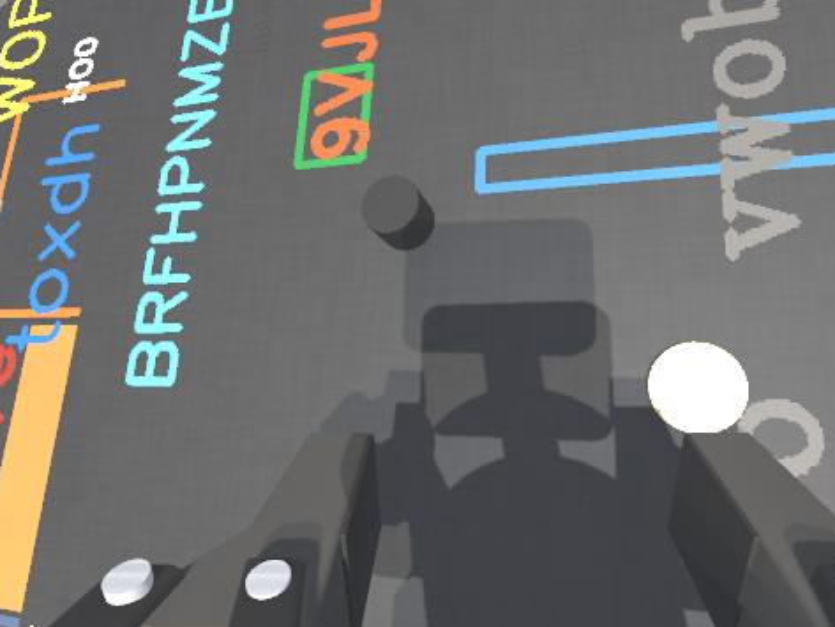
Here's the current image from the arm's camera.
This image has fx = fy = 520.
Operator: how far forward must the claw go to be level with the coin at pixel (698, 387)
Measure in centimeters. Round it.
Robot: 5 centimeters
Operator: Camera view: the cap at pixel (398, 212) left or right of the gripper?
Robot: Left
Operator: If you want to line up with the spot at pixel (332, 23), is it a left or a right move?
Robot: Left
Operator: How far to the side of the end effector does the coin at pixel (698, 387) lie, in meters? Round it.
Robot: Right 0.05 meters
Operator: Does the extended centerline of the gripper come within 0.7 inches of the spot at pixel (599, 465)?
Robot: No
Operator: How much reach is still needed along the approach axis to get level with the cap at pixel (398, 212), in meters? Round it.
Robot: 0.08 meters
